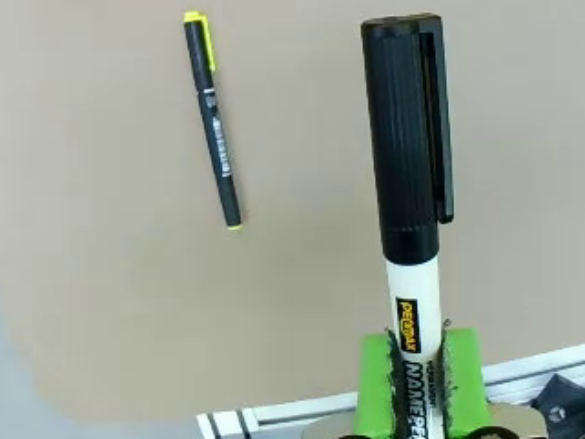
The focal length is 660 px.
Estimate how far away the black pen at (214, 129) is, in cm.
39.7
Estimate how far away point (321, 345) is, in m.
0.417
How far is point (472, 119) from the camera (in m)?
0.387
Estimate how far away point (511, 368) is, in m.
0.571
